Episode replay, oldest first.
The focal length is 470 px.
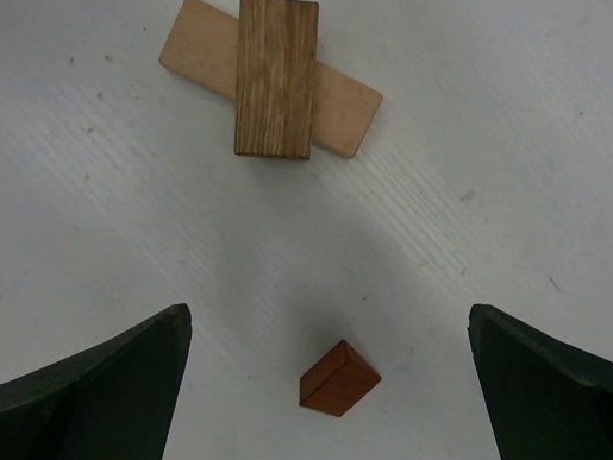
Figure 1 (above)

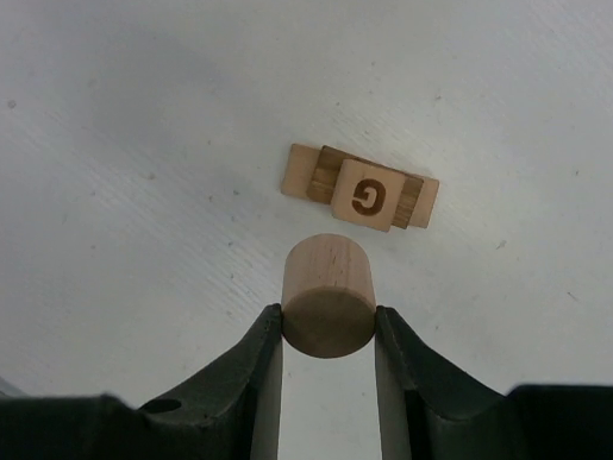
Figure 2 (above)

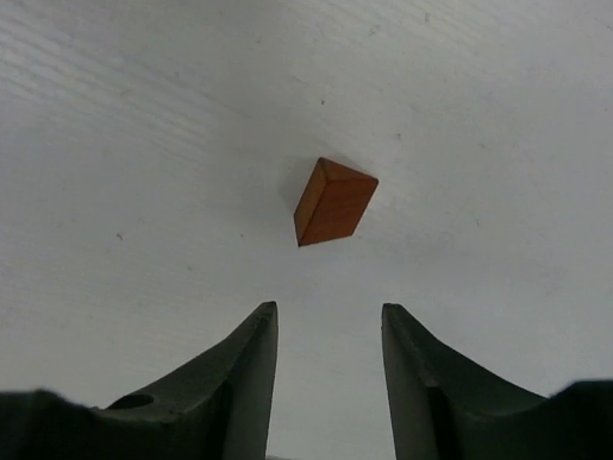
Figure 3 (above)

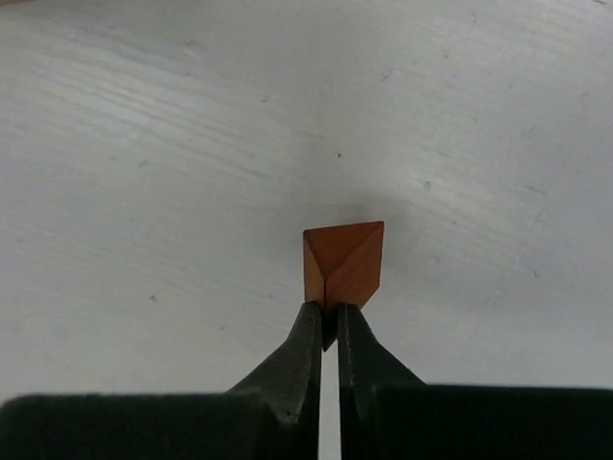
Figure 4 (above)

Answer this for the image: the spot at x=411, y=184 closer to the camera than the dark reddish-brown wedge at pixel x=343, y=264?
no
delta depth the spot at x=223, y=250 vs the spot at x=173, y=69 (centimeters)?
by 2.6 cm
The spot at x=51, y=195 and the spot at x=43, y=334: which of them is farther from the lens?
It's the spot at x=43, y=334.
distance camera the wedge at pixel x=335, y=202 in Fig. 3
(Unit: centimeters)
Close to 17.1 cm.
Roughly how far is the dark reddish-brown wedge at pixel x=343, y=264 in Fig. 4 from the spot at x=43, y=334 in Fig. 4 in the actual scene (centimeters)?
Somewhere around 14.4 cm.
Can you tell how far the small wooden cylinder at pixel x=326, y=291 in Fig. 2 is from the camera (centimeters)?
That's 13.1 cm.
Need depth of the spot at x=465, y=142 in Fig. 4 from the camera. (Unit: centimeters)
Estimated at 15.3 cm.
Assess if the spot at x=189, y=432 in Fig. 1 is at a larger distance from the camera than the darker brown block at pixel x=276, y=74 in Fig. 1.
yes
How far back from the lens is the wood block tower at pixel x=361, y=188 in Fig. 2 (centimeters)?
Depth: 23.0 cm.
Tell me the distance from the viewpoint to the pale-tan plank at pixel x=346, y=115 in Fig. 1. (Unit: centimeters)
It's roughly 19.6 cm from the lens.
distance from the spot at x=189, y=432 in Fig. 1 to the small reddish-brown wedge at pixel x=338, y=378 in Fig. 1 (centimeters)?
It comes to 7.9 cm.
